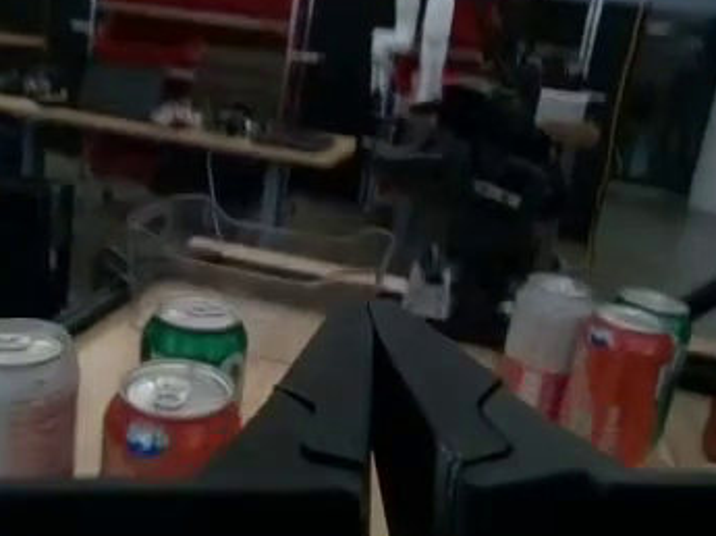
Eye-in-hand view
Question: how far forward must the claw go to be level with the green can seen at (194, 327)
A. 245 millimetres
B. 147 millimetres
Answer: A

Question: does the gripper need to shift left to line up with the green can seen at (194, 327)
A. Yes
B. No
Answer: A

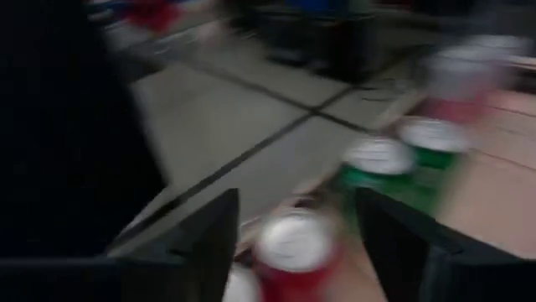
Question: how far forward must the claw go to be level with the green can seen at (378, 159)
A. 95 millimetres
B. 134 millimetres
Answer: B

Question: does the gripper need to shift left to line up with the green can seen at (378, 159)
A. No
B. Yes
Answer: A

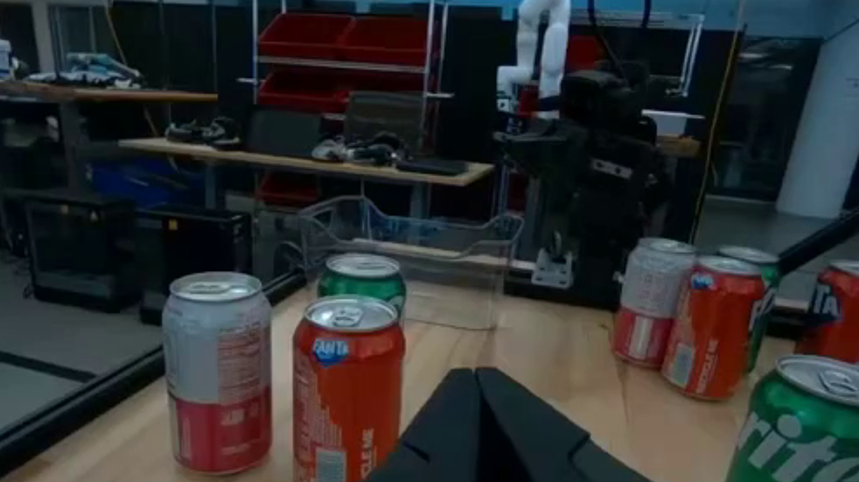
Question: how far forward must the claw go to be level with the red soda can seen at (716, 317)
A. 354 millimetres
B. 744 millimetres
Answer: A

Question: does the gripper need to shift left to line up with the green can seen at (821, 437)
A. No
B. Yes
Answer: A

